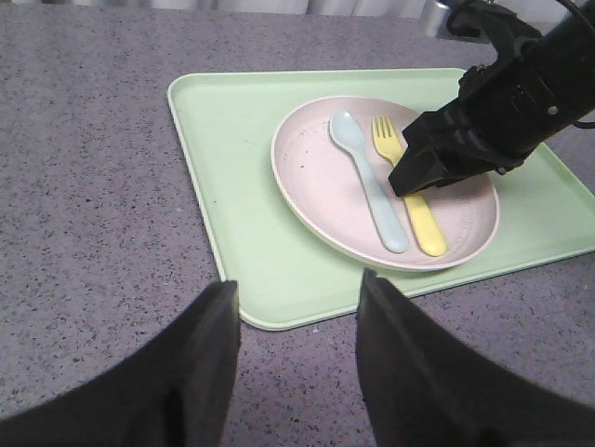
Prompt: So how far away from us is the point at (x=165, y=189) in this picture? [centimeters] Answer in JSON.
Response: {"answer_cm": 35.5}

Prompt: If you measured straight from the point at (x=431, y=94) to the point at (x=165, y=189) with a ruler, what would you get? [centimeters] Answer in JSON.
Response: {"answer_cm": 33.3}

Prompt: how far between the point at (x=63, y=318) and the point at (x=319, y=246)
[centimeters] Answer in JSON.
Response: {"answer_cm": 17.7}

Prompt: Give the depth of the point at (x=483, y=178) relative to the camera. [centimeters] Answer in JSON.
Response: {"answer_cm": 40.3}

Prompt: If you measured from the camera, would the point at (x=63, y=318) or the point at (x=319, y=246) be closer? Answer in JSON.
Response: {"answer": "point at (x=63, y=318)"}

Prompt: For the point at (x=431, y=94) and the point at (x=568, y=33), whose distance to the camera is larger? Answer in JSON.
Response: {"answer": "point at (x=431, y=94)"}

